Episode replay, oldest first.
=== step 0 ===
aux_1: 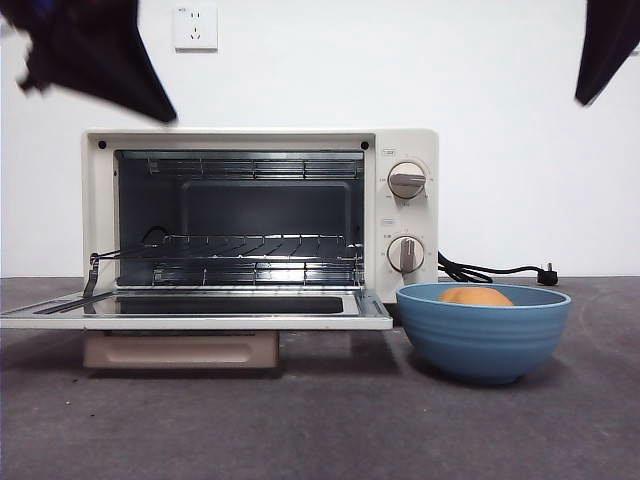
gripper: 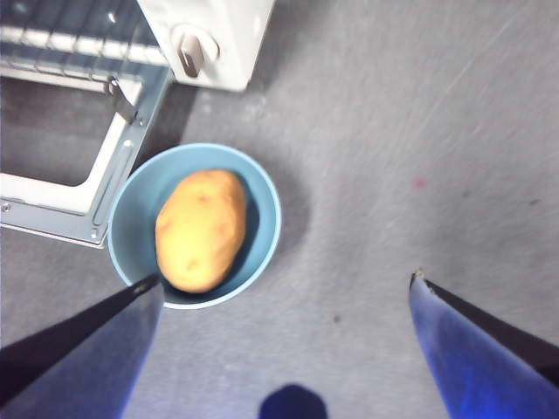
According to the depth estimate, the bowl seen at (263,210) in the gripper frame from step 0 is 30.6 centimetres from the camera.
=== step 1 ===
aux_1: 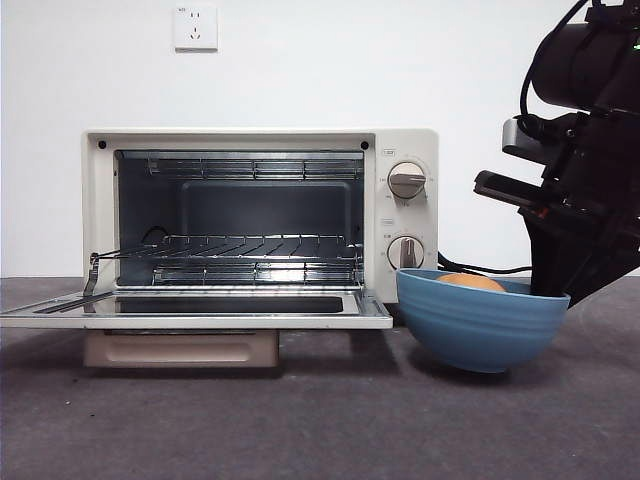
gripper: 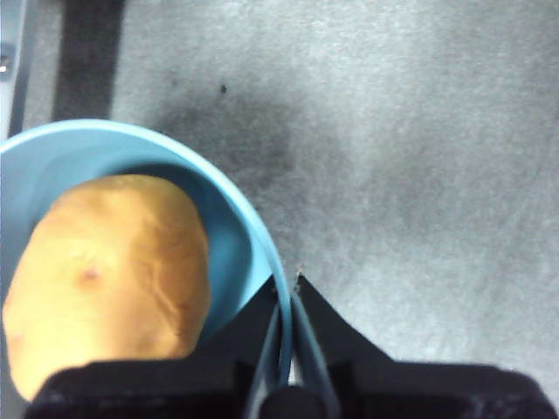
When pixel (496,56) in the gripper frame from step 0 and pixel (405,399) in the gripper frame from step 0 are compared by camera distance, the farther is pixel (496,56) in the gripper frame from step 0.
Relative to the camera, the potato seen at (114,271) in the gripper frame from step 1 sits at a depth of 10.8 centimetres.
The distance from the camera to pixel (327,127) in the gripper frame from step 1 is 16.5 centimetres.
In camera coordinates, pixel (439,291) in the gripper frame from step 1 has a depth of 15.6 centimetres.
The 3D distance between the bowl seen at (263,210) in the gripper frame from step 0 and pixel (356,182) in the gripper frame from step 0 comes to 8.7 centimetres.
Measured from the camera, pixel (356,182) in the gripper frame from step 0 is 33.5 centimetres away.
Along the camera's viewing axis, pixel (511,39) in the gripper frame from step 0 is 37.5 centimetres out.
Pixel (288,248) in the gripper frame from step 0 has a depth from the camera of 32.1 centimetres.
